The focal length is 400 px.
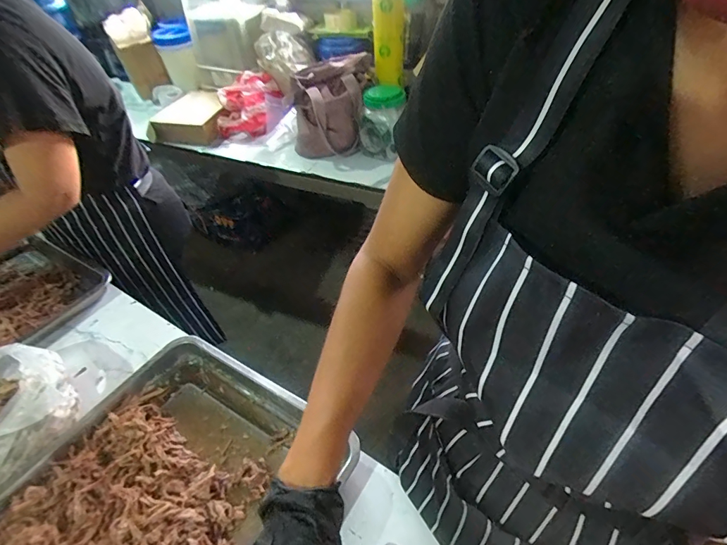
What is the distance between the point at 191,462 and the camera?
57.7 cm

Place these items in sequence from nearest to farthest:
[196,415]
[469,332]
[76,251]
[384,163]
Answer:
[469,332]
[196,415]
[76,251]
[384,163]

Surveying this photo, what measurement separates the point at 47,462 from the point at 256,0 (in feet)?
4.907

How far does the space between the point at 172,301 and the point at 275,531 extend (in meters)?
0.877

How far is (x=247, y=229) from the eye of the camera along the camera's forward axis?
188.3 centimetres

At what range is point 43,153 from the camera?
2.085 feet

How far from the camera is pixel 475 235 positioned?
0.239m

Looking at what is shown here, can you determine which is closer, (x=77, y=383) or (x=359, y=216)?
(x=77, y=383)

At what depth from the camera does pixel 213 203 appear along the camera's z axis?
188.2 cm

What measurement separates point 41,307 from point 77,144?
34.4 centimetres

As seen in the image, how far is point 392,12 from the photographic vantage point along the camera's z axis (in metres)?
1.142

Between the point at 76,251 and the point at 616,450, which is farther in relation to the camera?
the point at 76,251

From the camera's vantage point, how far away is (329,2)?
4.777 ft

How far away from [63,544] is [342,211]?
65.73 inches

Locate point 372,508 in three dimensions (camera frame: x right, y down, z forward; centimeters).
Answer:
(1.2, 31.3, 53.3)

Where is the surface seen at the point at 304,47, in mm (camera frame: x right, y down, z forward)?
(-203, -778, 1394)

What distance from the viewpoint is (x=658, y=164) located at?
0.555 feet

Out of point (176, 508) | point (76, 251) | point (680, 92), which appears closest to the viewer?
point (680, 92)

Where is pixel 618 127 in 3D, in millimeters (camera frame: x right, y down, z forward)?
(112, -64, 177)

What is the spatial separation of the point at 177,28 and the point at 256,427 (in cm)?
159.9

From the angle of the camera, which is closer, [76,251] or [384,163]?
[76,251]

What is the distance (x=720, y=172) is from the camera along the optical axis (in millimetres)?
153

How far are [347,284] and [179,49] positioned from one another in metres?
1.578
